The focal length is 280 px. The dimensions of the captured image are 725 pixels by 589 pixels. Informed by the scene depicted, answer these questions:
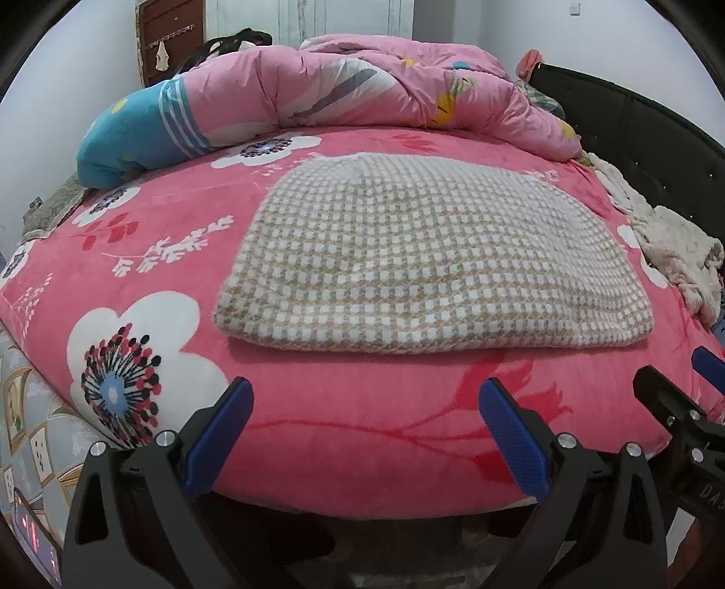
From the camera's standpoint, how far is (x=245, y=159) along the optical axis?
505 mm

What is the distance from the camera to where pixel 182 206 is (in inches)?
13.92

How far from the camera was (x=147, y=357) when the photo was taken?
0.184 meters

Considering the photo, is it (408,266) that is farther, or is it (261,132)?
(261,132)

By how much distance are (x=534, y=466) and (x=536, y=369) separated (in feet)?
0.533

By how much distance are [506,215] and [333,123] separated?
1.948 feet

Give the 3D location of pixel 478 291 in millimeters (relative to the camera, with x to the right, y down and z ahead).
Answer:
(90, -10, 201)

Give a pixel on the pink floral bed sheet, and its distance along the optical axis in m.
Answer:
[344, 435], 0.169 m

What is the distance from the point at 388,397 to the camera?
0.604ft

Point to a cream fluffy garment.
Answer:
(671,244)

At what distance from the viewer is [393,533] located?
1.552ft

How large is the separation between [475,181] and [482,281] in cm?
14.2

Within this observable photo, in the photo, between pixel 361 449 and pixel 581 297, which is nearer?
pixel 361 449

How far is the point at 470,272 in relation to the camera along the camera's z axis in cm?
21.1

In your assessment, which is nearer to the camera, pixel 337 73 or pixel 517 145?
pixel 337 73

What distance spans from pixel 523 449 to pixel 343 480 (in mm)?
129

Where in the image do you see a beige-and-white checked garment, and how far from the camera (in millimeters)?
(426,258), 223 millimeters

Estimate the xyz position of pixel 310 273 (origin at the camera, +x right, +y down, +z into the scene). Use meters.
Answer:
(-0.042, -0.025, 0.223)

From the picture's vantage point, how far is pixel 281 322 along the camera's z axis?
0.640ft

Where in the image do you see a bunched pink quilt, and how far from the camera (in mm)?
(363,90), 546 mm

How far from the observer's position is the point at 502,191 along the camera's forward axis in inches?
10.48

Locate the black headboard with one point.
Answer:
[658,136]
